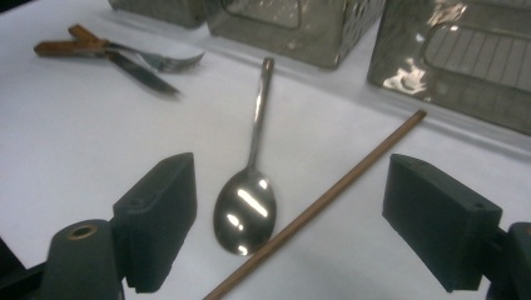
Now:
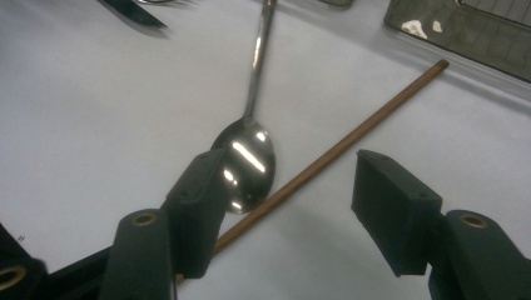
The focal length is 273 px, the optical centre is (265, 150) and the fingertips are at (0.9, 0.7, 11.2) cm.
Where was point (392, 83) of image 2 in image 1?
[378, 131]
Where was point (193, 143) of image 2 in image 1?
[201, 193]
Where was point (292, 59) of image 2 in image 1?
[288, 114]
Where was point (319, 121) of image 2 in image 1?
[315, 168]
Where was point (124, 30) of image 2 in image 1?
[142, 96]
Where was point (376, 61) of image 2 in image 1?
[362, 113]
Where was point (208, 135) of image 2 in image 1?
[215, 186]
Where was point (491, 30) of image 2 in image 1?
[461, 84]
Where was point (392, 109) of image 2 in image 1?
[380, 154]
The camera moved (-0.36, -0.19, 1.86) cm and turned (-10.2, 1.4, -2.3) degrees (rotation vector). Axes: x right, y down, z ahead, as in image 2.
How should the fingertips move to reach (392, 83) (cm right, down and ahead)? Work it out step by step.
Match in image 1: (378, 131)
Lens distortion: small
With the camera's turn undone = (378, 131) rotated by (10.2, -1.4, 2.3) degrees = (375, 86)
Shift in x = 375 - 392 = -17 px
Pixels from centre = 375 - 265 = 110 px
Depth = (focal length · move right - pixels from centre · move ahead) / shift = (273 · (-0.36) - 110 · 1.86) / (-17) = (-98.28 - 204.6) / (-17) = -302.88 / (-17) = 17.8 cm
Right of the camera = (x - centre x) · depth / focal length = (392 - 265) · 17.8 / 273 = 8.3 cm
Down from the camera = (y - centre y) · depth / focal length = (83 - 150) · 17.8 / 273 = -4.4 cm
From the fingertips = (right, down, depth) - fingertips = (8.3, -4.4, 17.8) - (0.9, 0.7, 11.2) = (7.4, -5.1, 6.6) cm
Would the fingertips close on that exact spot? no
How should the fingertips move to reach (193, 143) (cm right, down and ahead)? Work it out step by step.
Match in image 1: (201, 193)
Lens distortion: small
With the camera's turn undone = (201, 193) rotated by (10.2, -1.4, 2.3) degrees = (194, 141)
Shift in y = 141 - 143 = -2 px, too small to triangulate
Depth ≈ 15.7 cm
Right of the camera = (x - centre x) · depth / focal length = (193 - 265) · 15.7 / 273 = -4.1 cm
Down from the camera = (y - centre y) · depth / focal length = (143 - 150) · 15.7 / 273 = -0.4 cm
From the fingertips = (right, down, depth) - fingertips = (-4.1, -0.4, 15.7) - (0.9, 0.7, 11.2) = (-5.0, -1.1, 4.5) cm
Would the fingertips close on that exact spot? no
